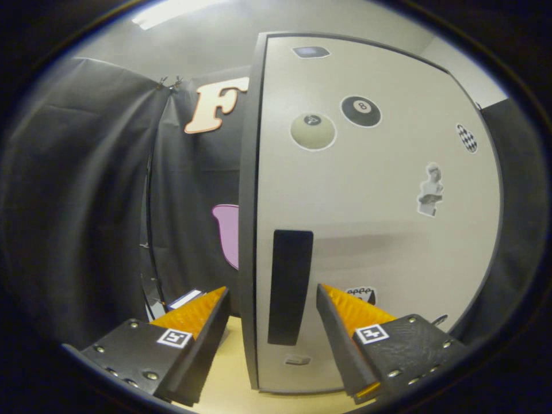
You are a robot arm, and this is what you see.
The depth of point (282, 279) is 0.167 m.
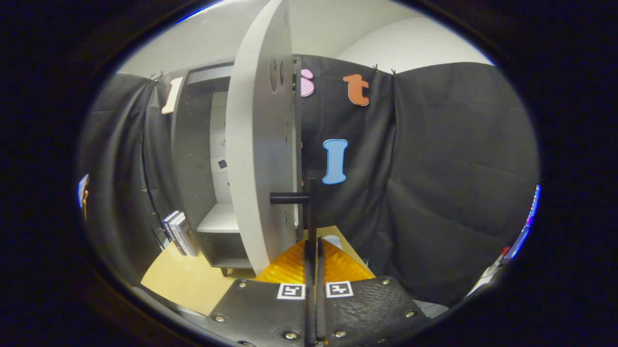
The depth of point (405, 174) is 0.998 m.
